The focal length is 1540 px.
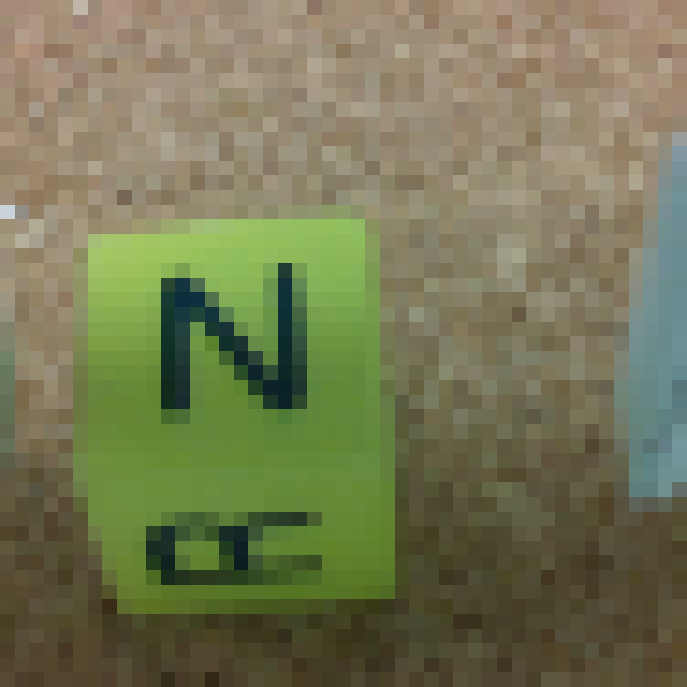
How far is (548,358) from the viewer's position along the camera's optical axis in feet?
0.705

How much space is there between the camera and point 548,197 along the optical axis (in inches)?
9.12

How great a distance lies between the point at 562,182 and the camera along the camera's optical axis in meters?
0.233

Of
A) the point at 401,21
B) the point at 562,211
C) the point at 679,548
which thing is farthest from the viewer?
the point at 401,21

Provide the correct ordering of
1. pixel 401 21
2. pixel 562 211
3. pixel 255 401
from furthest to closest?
pixel 401 21 > pixel 562 211 > pixel 255 401

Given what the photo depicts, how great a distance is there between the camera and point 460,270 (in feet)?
0.738

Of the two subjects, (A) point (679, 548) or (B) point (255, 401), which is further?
(A) point (679, 548)

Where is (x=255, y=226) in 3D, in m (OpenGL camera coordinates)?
(-0.011, 0.014, -0.186)

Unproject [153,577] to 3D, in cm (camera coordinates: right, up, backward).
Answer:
(-2.3, -2.9, -18.7)

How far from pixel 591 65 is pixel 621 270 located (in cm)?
4.1

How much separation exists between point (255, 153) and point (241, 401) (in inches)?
3.08

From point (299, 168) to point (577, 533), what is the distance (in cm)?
7.6

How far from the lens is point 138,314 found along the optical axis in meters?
0.180

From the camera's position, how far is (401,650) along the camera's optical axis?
0.628ft

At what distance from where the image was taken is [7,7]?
10.43 inches

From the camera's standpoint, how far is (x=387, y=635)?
19.3 centimetres

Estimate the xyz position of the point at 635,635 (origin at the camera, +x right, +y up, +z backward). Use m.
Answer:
(0.036, -0.037, -0.191)

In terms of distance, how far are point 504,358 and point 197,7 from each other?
8.9 centimetres

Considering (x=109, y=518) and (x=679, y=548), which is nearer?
(x=109, y=518)

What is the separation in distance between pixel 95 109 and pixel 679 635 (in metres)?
0.125

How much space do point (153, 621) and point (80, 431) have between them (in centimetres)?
3.6

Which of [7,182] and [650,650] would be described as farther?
[7,182]

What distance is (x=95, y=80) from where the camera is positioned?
9.97 inches
